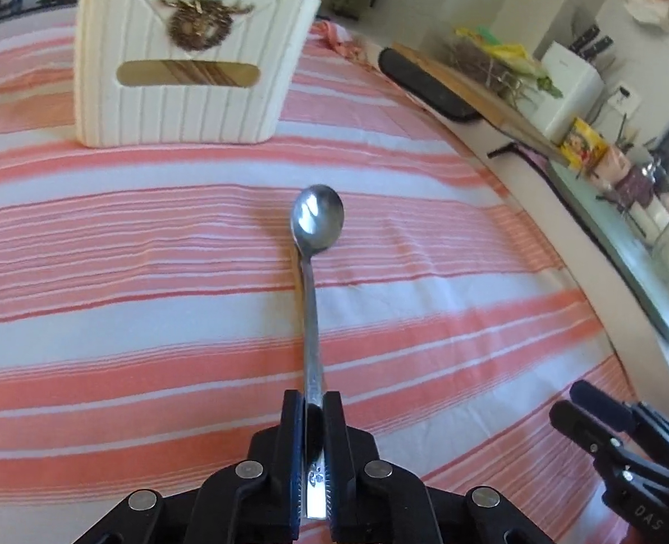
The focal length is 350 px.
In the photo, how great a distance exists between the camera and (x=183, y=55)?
0.564ft

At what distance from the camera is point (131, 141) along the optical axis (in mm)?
201

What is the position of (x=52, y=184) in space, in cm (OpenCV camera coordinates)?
(-17.1, -6.1, 15.7)

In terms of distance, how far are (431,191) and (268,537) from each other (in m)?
0.297

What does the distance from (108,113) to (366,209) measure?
0.193 m

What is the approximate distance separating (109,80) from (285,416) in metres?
0.219

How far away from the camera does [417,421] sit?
0.490ft

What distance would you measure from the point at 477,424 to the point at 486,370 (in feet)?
0.128

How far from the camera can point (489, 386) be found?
0.596 ft

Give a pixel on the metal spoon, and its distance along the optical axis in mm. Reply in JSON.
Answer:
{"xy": [316, 217], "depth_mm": 195}

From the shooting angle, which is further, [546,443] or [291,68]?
[291,68]

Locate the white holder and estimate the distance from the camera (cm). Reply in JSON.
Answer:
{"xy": [189, 60], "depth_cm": 17.6}

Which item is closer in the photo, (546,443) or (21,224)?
(21,224)

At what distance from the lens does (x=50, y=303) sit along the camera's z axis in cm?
11.6

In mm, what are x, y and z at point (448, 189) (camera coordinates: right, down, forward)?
(111, -82, 320)

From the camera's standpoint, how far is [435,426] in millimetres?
151

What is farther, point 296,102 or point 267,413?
point 296,102

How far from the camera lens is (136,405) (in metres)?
0.108

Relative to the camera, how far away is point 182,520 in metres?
0.057
